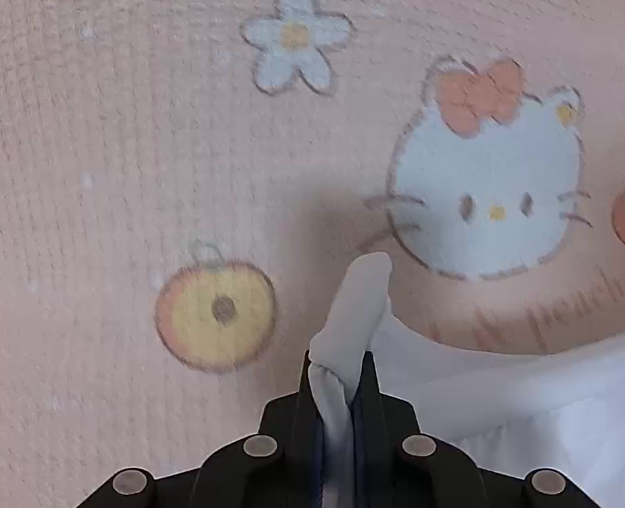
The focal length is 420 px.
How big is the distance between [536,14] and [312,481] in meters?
0.255

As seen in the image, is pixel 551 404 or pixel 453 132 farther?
pixel 453 132

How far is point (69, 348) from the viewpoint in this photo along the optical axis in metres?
0.217

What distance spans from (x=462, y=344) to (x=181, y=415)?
0.534 feet

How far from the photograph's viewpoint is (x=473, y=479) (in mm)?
64

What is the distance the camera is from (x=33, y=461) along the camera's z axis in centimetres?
17.6

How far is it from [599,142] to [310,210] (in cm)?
21.1

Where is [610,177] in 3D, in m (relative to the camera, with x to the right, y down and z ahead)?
(0.222, -0.056, 0.253)

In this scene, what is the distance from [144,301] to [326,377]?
0.169 metres

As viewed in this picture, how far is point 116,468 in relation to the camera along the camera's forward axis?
0.182 m

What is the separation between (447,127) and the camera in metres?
0.235

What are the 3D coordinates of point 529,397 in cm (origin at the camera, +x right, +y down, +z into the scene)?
(9.6, 6.5, 16.3)

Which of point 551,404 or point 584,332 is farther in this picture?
point 584,332

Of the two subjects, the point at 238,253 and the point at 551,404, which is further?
the point at 238,253

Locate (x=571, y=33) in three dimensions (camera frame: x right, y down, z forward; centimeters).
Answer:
(15.9, -13.7, 19.9)

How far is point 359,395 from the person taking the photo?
9.7cm

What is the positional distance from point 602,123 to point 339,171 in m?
0.191

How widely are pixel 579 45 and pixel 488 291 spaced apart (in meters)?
0.173

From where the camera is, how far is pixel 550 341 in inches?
9.28

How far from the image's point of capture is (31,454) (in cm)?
17.8

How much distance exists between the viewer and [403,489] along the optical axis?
6.8 centimetres
